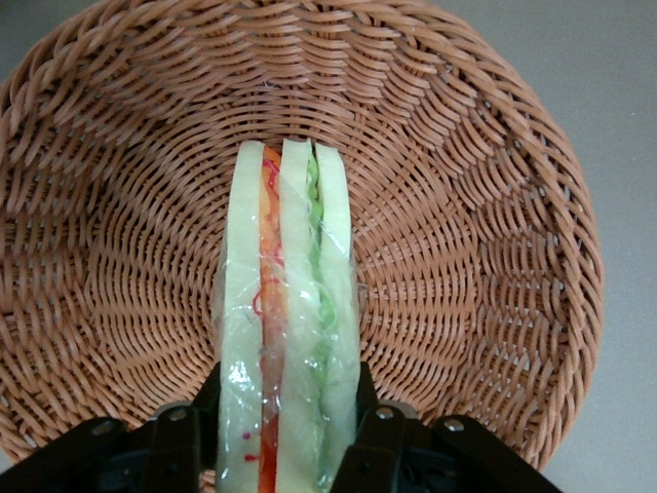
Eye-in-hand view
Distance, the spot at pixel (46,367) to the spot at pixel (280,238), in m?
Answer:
It comes to 0.160 m.
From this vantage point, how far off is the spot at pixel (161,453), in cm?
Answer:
Its depth is about 9.2 cm.
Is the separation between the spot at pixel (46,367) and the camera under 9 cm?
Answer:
no
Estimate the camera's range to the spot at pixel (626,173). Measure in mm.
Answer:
Roughly 221 mm from the viewpoint.
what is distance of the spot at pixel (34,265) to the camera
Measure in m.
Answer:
Close to 0.199 m.
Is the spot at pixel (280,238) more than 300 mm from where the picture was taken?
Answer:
no
